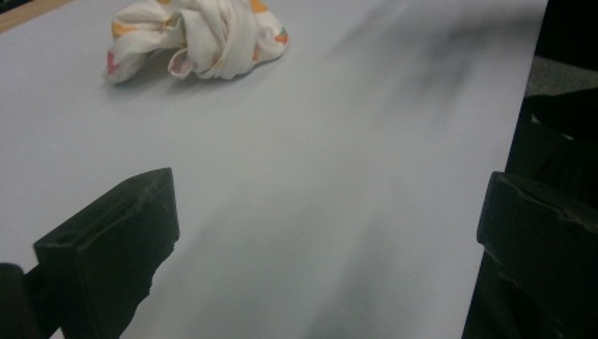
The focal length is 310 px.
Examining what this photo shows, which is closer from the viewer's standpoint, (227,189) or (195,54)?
(227,189)

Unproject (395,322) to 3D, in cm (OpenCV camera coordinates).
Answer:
(5.2, 8.2, 16.3)

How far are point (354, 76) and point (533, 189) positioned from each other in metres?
0.232

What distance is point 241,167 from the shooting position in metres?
0.222

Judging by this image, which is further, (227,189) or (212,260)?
(227,189)

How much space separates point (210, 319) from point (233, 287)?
20 millimetres

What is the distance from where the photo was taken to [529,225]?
71 mm

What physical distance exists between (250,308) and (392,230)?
9.8cm

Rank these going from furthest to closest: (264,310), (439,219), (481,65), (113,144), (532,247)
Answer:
(481,65)
(113,144)
(439,219)
(264,310)
(532,247)

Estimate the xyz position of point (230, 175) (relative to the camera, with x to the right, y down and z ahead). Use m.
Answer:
(-0.049, 0.004, 0.218)

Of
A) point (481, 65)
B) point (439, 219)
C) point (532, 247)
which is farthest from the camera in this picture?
point (481, 65)

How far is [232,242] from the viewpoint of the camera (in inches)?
7.42

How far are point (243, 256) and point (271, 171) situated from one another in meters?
0.064

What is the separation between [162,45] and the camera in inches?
9.81

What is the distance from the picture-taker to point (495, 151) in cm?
23.3

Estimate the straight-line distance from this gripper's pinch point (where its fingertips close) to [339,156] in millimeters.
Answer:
119

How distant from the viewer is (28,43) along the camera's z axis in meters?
0.319

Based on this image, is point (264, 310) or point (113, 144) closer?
point (264, 310)

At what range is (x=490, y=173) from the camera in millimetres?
222

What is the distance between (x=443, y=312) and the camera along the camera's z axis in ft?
0.546

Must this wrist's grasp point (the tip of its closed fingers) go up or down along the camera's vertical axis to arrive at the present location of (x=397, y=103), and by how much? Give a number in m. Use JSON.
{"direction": "up", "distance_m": 0.065}

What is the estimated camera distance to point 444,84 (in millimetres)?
281

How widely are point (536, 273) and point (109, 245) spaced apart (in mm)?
94

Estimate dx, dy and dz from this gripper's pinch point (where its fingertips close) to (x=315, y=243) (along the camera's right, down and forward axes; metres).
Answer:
(0.000, 0.038, 0.075)

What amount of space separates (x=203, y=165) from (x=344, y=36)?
0.699ft

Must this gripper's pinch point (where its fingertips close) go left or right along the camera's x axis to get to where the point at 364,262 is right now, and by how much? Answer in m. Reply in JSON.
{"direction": "right", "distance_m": 0.029}

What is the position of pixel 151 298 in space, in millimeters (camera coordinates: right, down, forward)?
(-82, 71, 169)
